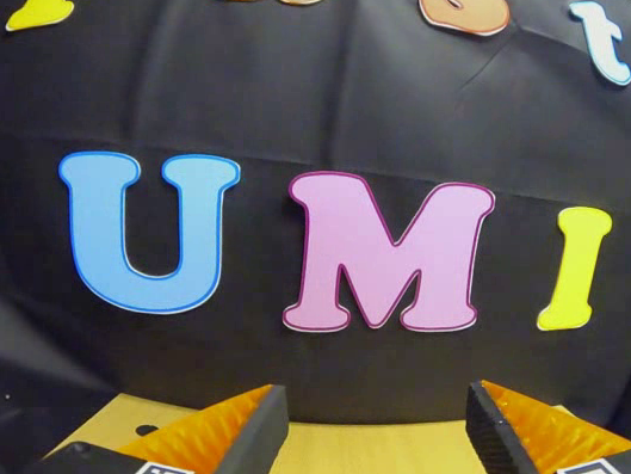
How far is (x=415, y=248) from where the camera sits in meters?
0.636

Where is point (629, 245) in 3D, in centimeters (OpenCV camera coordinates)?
(69.9, 3.5, 66.1)

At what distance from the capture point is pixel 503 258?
65.0cm

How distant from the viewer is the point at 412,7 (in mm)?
610

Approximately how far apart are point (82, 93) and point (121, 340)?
1.756ft

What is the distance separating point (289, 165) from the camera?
615 millimetres

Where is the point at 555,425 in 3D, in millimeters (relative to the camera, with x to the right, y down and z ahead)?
(69, 68, 88)

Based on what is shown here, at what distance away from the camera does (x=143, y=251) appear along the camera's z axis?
2.042 feet

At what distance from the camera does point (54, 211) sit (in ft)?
2.004

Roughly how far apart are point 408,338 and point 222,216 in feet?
1.333

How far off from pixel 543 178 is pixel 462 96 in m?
0.241

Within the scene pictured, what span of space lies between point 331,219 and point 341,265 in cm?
9.0

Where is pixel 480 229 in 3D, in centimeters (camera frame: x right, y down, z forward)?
(28.9, -1.2, 64.0)

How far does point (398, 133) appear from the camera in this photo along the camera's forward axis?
24.30 inches

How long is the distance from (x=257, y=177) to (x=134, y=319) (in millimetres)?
389

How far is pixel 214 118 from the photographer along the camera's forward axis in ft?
1.964

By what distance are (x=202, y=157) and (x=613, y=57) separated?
0.981 m

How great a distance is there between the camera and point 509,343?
67.6 centimetres
